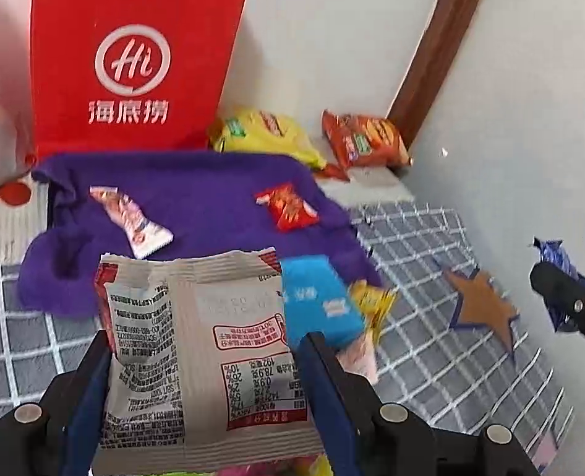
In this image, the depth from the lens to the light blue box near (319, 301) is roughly 0.322 meters.
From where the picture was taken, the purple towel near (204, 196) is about 0.459 meters away.
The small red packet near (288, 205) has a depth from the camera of 0.461 meters.
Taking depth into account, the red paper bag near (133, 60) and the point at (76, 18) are 0.081 meters apart.
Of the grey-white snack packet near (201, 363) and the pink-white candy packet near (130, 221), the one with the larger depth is the pink-white candy packet.
